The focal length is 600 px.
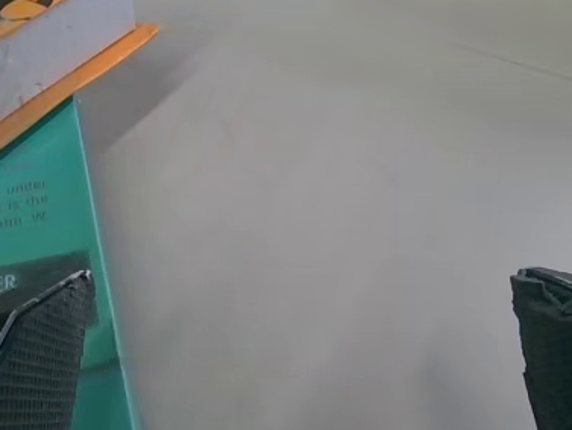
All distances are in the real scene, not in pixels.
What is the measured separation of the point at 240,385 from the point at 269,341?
1.4cm

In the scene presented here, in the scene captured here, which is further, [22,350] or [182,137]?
[182,137]

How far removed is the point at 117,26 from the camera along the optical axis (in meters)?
0.20

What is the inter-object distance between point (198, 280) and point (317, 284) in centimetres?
3.2

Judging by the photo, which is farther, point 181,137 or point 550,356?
point 181,137

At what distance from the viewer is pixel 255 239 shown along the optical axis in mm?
173

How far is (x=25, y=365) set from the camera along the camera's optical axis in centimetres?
7.1

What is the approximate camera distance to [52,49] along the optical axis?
18.0 centimetres

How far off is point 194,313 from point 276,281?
24mm

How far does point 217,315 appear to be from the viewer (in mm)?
153

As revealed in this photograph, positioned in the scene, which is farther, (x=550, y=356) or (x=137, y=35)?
(x=137, y=35)

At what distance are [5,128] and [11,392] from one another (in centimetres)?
12.4

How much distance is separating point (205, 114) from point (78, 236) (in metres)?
0.08

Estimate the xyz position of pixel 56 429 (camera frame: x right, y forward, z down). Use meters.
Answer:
(-0.032, 0.080, 0.030)

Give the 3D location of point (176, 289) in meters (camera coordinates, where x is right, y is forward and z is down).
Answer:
(-0.030, 0.160, 0.020)

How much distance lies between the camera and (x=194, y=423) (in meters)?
0.13

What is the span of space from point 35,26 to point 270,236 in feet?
0.30

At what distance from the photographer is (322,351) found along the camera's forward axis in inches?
5.69

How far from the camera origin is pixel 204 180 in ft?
0.63

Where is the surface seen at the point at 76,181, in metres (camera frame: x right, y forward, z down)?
(-0.058, 0.162, -0.009)

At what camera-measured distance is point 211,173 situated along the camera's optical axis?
194 mm
